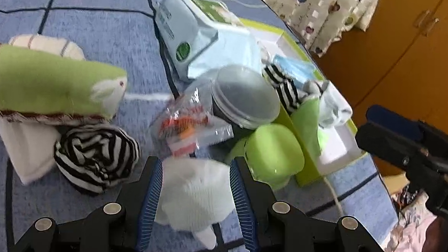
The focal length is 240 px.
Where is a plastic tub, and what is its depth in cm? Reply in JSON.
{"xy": [245, 100], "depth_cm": 20.4}
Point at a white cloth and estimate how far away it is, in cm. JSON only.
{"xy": [196, 198], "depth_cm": 15.2}
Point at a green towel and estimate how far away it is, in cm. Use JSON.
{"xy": [33, 84], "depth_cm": 13.6}
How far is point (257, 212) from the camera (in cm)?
7.8
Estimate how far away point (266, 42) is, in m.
0.433
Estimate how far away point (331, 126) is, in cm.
30.3
